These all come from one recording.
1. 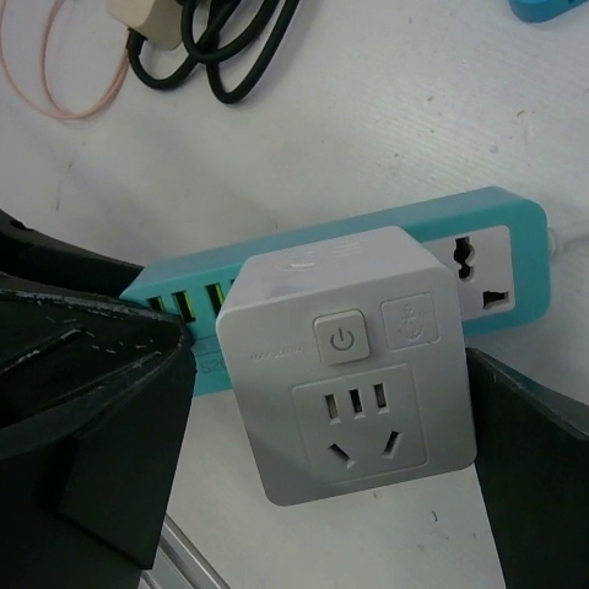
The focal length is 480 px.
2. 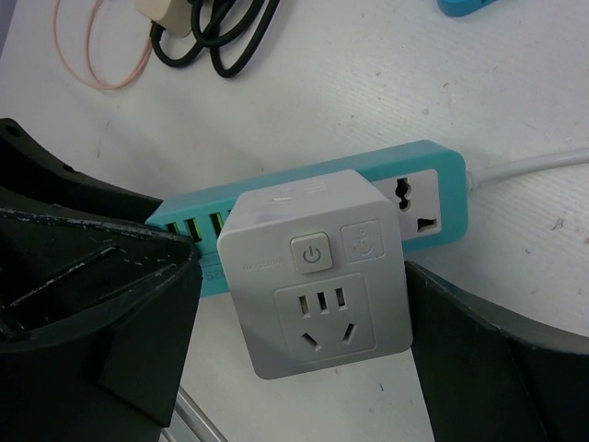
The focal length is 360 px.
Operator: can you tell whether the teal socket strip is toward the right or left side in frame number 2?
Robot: left
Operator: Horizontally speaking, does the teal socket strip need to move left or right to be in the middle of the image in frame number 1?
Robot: right
